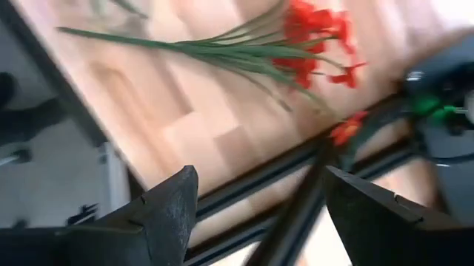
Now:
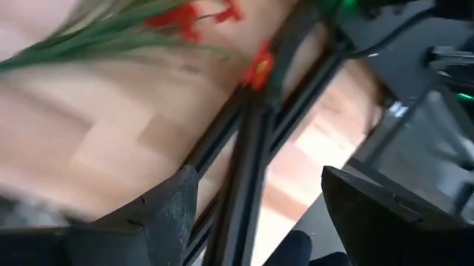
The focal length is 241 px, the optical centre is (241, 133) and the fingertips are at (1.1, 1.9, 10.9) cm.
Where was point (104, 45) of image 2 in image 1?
[234, 61]
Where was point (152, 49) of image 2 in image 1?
[265, 79]
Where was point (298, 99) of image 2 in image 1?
[362, 169]
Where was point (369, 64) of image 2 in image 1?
[435, 171]
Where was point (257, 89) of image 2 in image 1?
[337, 145]
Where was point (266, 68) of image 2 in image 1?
[352, 132]
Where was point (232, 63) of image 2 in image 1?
[320, 117]
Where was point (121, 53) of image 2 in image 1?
[241, 71]
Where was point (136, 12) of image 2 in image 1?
[272, 49]
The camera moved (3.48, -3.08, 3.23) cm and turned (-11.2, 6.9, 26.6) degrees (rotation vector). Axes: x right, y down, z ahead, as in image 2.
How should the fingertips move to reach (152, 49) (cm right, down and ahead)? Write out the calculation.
Match in image 1: (265, 79)
Lens distortion: small
With the camera's turn undone = (265, 79) rotated by (11.2, -6.9, -26.6) degrees = (198, 29)
Shift in x = 198 − 152 = 46 px
Pixels from centre = 198 − 241 = -43 px
Depth = (focal length × move right − pixels from centre × move ahead) / shift = (241 × 3.48 − (-43) × 3.23) / 46 = (838.68 − (-138.89)) / 46 = 977.57 / 46 = 21.3 cm
Right of the camera = (x − centre x) × depth / focal length = (152 − 241) × 21.3 / 241 = -7.9 cm
Down from the camera = (y − centre y) × depth / focal length = (49 − 133) × 21.3 / 241 = -7.4 cm
Offset = (right, down, depth) − fingertips = (-7.9, -7.4, 21.3) − (1.1, 1.9, 10.9) = (-9.0, -9.3, 10.4) cm
Between the fingers? no
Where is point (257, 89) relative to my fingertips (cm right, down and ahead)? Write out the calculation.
Match in image 1: (337, 145)
Lens distortion: small
With the camera's turn undone = (337, 145) rotated by (11.2, -6.9, -26.6) degrees = (292, 62)
Shift in x = 292 − 257 = 35 px
Pixels from centre = 292 − 241 = 51 px
Depth = (focal length × move right − pixels from centre × move ahead) / shift = (241 × 3.48 − 51 × 3.23) / 35 = (838.68 − 164.73) / 35 = 673.95 / 35 = 19.3 cm
Right of the camera = (x − centre x) × depth / focal length = (257 − 241) × 19.3 / 241 = 1.3 cm
Down from the camera = (y − centre y) × depth / focal length = (89 − 133) × 19.3 / 241 = -3.5 cm
Offset = (right, down, depth) − fingertips = (1.3, -3.5, 19.3) − (1.1, 1.9, 10.9) = (0.2, -5.4, 8.4) cm
Between the fingers? no
